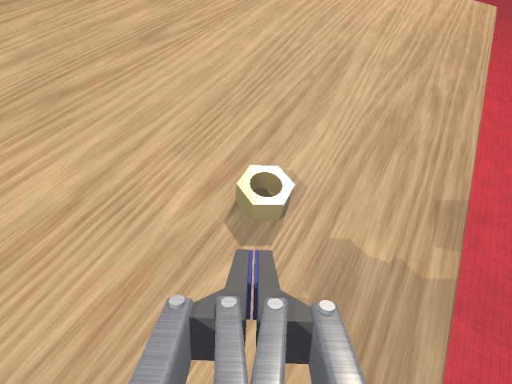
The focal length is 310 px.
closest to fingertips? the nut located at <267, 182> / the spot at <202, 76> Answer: The nut located at <267, 182>.
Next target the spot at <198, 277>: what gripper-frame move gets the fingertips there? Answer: Left 1.5 in, down 2.0 in, forward 2.5 in.
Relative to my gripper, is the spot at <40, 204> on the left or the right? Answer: Left.
